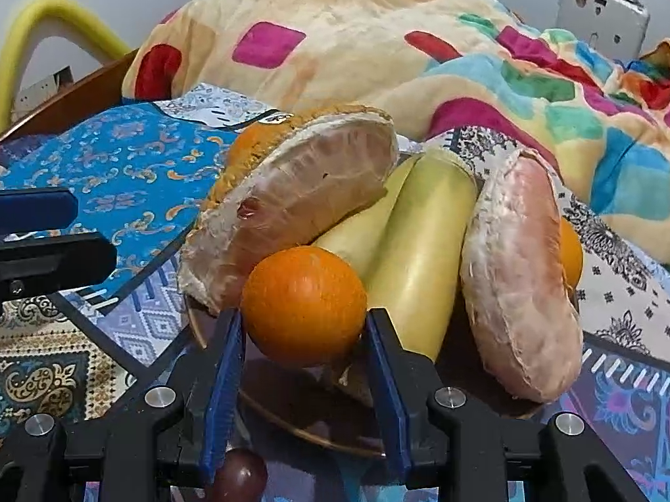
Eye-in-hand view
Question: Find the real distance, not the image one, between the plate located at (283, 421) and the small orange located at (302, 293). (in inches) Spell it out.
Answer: two inches

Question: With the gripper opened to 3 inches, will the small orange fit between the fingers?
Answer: yes

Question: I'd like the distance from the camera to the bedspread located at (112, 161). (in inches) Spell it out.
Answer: eleven inches

